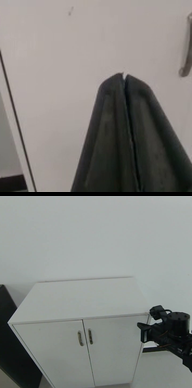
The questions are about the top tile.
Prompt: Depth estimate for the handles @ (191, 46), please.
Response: about 45.0 cm

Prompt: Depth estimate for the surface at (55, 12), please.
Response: about 39.8 cm

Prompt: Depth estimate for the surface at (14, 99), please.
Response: about 47.3 cm

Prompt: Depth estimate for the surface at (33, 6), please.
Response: about 38.6 cm

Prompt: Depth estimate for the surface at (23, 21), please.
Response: about 39.8 cm

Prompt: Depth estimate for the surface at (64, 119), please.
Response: about 51.8 cm

